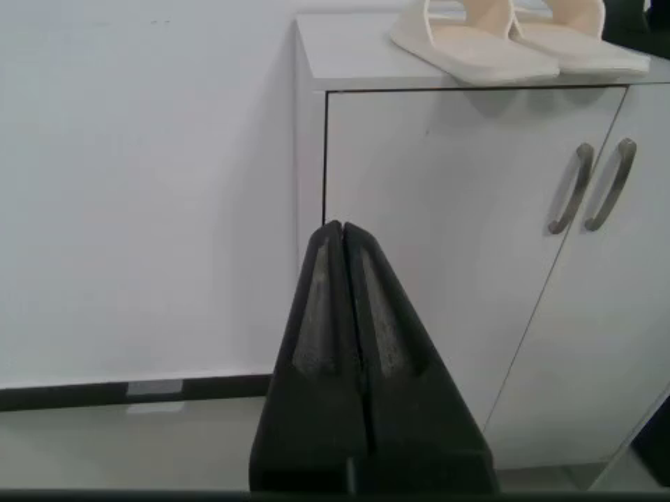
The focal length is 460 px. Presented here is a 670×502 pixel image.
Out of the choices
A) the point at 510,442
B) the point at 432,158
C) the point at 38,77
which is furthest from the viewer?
the point at 510,442

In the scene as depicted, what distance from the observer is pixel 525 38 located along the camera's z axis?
27.0 cm

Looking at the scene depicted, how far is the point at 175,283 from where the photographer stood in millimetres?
554

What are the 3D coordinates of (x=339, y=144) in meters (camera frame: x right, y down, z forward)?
(0.002, -0.059, 0.256)

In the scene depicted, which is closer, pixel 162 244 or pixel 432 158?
pixel 432 158

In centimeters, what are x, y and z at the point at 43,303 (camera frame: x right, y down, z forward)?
(-37.2, 6.7, 55.6)

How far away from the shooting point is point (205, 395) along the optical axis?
2.262 ft

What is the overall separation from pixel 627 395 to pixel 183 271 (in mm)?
512

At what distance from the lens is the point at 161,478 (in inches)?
24.04

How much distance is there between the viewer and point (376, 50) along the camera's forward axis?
27.9cm

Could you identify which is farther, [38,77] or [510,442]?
[510,442]

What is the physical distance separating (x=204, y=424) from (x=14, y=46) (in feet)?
1.744

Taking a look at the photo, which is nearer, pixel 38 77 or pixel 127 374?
pixel 38 77

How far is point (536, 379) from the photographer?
459 millimetres

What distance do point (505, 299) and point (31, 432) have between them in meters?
0.691

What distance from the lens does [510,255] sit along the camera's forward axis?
0.342 metres

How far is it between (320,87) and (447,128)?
0.078m

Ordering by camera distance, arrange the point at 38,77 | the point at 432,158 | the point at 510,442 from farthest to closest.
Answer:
the point at 510,442, the point at 38,77, the point at 432,158

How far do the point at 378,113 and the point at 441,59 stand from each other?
4.2 centimetres

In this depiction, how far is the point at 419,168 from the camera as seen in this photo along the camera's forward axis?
10.91 inches

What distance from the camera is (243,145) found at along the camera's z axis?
447mm

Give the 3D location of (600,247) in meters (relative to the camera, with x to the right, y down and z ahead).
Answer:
(0.197, -0.002, 0.349)

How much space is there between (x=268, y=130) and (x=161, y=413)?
1.570ft
